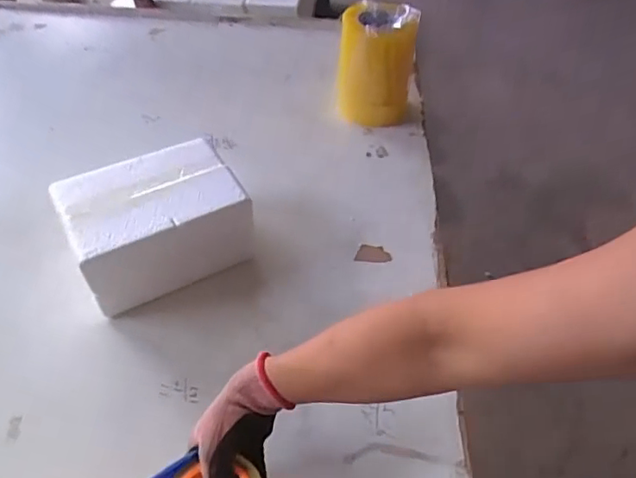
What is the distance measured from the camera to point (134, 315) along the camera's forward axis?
0.699m

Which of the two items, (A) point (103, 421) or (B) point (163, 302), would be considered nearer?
(A) point (103, 421)

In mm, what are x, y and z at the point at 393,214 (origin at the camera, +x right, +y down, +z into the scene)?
(135, -43, 950)

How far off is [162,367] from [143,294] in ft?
0.334

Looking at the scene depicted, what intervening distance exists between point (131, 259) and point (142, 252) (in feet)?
0.053

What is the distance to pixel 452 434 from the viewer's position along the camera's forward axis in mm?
610

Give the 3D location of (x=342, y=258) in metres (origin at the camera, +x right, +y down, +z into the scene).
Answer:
(0.035, 0.029, 0.784)

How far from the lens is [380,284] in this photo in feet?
2.510

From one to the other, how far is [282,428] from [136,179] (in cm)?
36.9

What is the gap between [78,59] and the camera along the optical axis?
1144 millimetres

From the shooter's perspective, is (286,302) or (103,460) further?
(286,302)

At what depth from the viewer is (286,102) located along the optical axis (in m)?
1.153

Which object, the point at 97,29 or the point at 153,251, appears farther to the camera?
the point at 97,29

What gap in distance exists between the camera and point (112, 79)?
117.1 cm

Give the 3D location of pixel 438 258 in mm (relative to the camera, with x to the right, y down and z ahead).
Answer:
(178, 29, 788)

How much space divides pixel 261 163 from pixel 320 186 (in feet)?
0.359

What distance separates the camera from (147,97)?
118.9 centimetres

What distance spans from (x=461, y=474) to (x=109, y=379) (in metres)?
0.420

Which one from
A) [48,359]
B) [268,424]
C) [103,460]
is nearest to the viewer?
[268,424]

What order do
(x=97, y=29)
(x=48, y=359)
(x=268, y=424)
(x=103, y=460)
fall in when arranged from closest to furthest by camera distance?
(x=268, y=424) → (x=103, y=460) → (x=48, y=359) → (x=97, y=29)

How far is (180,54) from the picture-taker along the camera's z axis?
1.179 m

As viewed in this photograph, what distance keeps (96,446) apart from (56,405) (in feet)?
0.254

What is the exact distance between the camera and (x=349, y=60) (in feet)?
3.085
